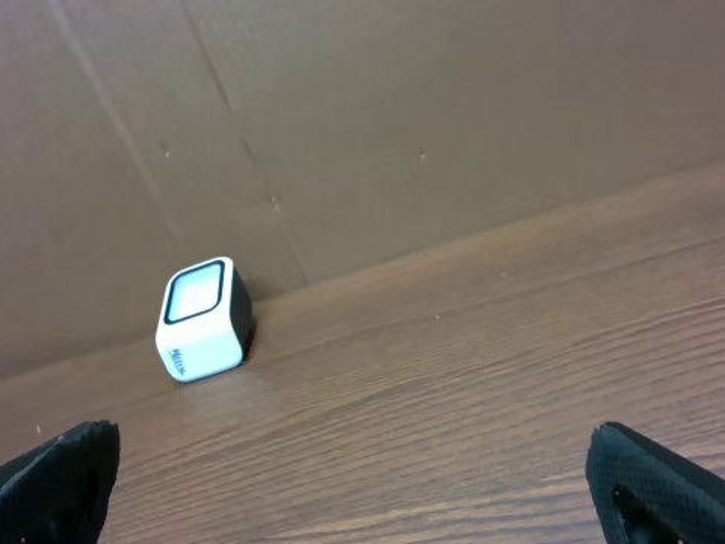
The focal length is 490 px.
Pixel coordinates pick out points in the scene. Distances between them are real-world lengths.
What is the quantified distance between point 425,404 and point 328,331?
0.586ft

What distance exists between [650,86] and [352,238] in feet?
1.259

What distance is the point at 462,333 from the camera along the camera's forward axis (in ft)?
1.477

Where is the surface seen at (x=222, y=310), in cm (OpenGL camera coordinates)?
(-15.0, -4.1, -52.4)

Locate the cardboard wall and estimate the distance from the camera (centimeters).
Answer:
(478, 136), 58.2 centimeters

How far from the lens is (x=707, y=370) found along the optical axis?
1.055 feet

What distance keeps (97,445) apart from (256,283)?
60.2cm

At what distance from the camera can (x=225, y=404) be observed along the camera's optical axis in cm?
48.1

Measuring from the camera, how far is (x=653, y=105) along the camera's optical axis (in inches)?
21.99

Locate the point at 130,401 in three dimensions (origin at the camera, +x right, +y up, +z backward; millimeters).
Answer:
(-265, -148, -552)

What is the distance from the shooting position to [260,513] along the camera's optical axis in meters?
0.342

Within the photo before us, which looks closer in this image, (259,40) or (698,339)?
(698,339)

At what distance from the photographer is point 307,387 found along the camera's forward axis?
45.7cm

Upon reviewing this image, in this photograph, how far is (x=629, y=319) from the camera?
391 mm

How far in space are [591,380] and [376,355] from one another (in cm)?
19.0

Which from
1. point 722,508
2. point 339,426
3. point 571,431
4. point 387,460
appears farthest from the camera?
point 339,426

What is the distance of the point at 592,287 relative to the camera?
443mm

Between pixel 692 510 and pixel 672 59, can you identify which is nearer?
pixel 692 510
